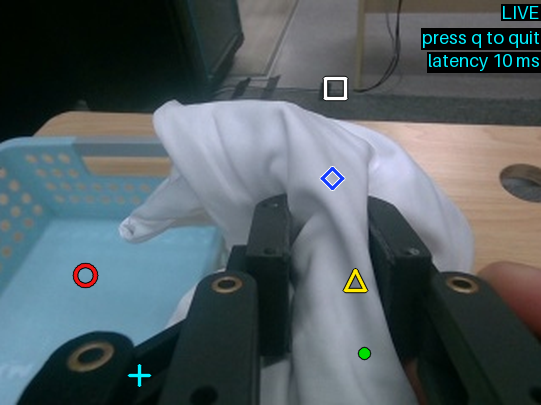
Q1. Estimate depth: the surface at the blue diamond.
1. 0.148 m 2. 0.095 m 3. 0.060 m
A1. 2. 0.095 m

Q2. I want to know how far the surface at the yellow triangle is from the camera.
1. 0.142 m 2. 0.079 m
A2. 2. 0.079 m

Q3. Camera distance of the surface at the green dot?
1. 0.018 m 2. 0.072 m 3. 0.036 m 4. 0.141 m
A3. 2. 0.072 m

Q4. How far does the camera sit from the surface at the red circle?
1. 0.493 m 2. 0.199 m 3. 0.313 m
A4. 3. 0.313 m

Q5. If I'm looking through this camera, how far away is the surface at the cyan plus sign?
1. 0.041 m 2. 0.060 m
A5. 2. 0.060 m

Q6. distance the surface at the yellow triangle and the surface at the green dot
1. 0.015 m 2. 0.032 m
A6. 1. 0.015 m

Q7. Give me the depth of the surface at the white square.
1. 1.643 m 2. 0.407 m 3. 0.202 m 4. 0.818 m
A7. 1. 1.643 m

